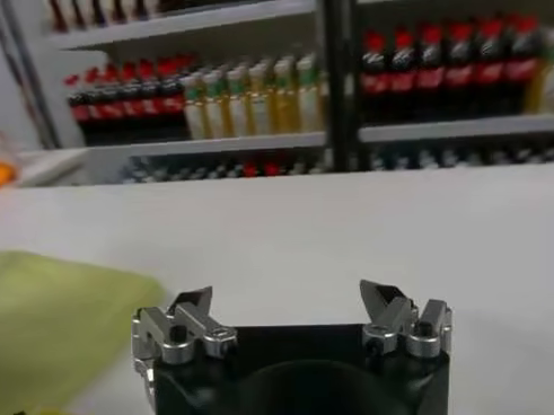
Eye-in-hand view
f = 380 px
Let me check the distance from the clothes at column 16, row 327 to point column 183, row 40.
~1265 millimeters

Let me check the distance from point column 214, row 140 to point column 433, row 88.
~652 millimeters

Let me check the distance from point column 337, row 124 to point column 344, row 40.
~207 millimeters

